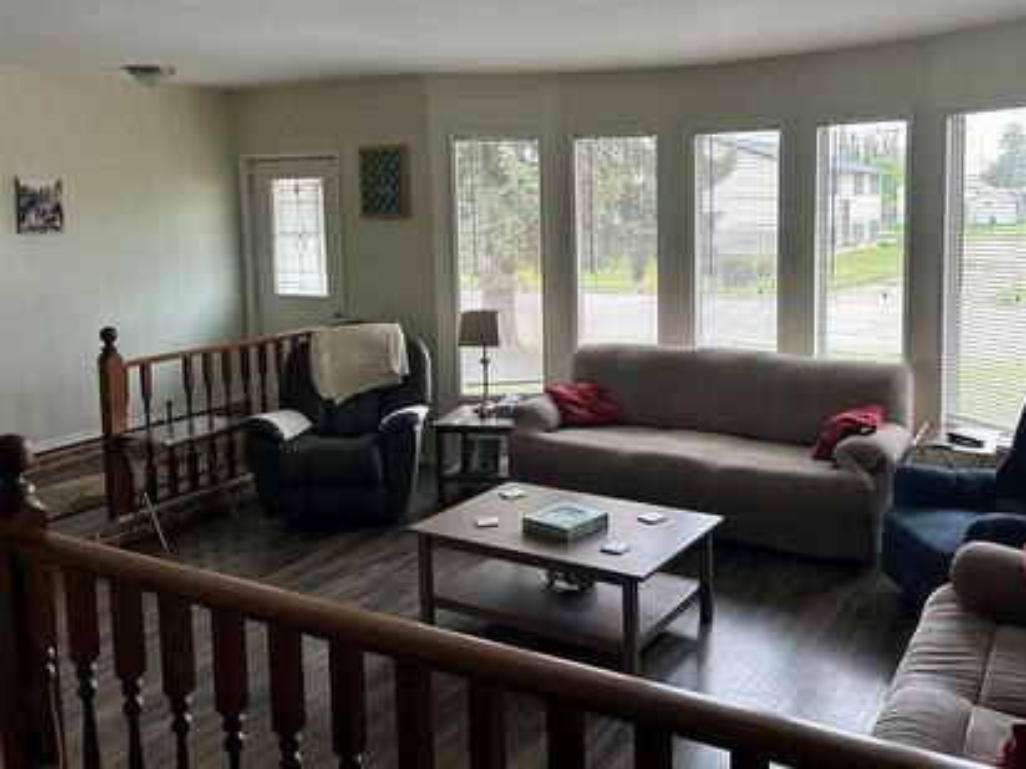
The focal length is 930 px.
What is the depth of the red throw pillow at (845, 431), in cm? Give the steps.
Opposite edges: (812, 454), (882, 410)
Real size ≈ 41.6 cm
Size in the image = sqrt((882 - 812)^2 + (454 - 410)^2) = 83 px
Distance from the camera = focal length * real size / size in the image = 930 * 41.6 / 83 = 466.1 cm
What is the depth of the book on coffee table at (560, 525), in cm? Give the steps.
Opposite edges: (522, 522), (608, 522)
Real size ≈ 34.7 cm
Size in the image = 608 - 522 = 86 px
Distance from the camera = focal length * real size / size in the image = 930 * 34.7 / 86 = 375.2 cm
